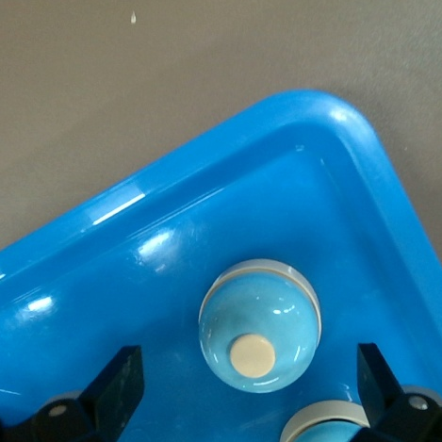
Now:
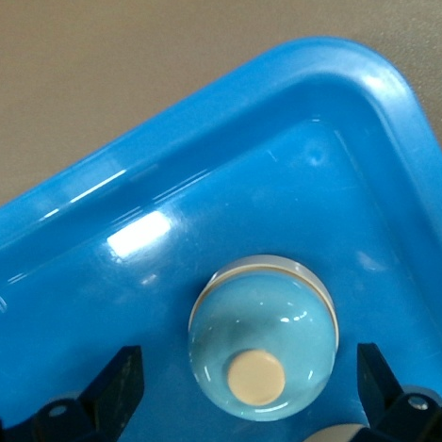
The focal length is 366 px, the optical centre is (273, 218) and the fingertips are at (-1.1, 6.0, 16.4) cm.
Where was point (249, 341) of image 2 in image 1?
[248, 327]
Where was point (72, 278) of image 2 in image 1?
[102, 278]
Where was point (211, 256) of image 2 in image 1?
[217, 260]
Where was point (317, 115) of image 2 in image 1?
[300, 146]
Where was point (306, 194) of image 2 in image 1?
[294, 209]
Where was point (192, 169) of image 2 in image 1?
[201, 190]
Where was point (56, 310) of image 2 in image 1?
[88, 304]
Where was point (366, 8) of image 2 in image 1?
[342, 59]
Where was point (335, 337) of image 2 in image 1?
[318, 326]
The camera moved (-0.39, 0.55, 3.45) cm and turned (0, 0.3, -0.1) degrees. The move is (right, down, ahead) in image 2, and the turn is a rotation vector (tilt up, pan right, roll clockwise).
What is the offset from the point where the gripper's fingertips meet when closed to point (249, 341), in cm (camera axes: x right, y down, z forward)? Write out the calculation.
Match in image 1: (248, 327)
Lens distortion: small
With the camera's turn undone = (248, 327) rotated by (0, -0.3, 0.1) degrees = (246, 327)
Parallax in y = 327 - 341 = -14 px
Pixels from centre = 327 - 218 = 109 px
Depth = (focal length * move down - pixels from centre * move ahead) / parallax = (366 * 0.55 - 109 * 3.45) / (-14) = (201.3 - 376.05) / (-14) = -174.75 / (-14) = 12.5 cm
Right of the camera = (x - centre x) * depth / focal length = (249 - 273) * 12.5 / 366 = -0.8 cm
Down from the camera = (y - centre y) * depth / focal length = (341 - 218) * 12.5 / 366 = 4.2 cm
From the fingertips = (right, down, depth) - fingertips = (-0.8, 4.2, 12.5) - (-1.1, 6.0, 16.4) = (0.3, -1.8, -3.9) cm
Between the fingers? no
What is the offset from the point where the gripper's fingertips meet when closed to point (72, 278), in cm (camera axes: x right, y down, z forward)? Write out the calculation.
Match in image 1: (102, 278)
Lens distortion: small
With the camera's turn undone = (102, 278) rotated by (0, -0.3, 0.1) degrees = (100, 278)
Parallax in x = 100 - 72 = 28 px
Pixels from centre = 100 - 273 = -173 px
Depth = (focal length * move right - pixels from centre * move ahead) / parallax = (366 * (-0.39) - (-173) * 3.45) / 28 = (-142.74 - (-596.85)) / 28 = 454.11 / 28 = 16.2 cm
Right of the camera = (x - centre x) * depth / focal length = (72 - 273) * 16.2 / 366 = -8.9 cm
Down from the camera = (y - centre y) * depth / focal length = (278 - 218) * 16.2 / 366 = 2.7 cm
From the fingertips = (right, down, depth) - fingertips = (-8.9, 2.7, 16.2) - (-1.1, 6.0, 16.4) = (-7.8, -3.3, -0.2) cm
Between the fingers? no
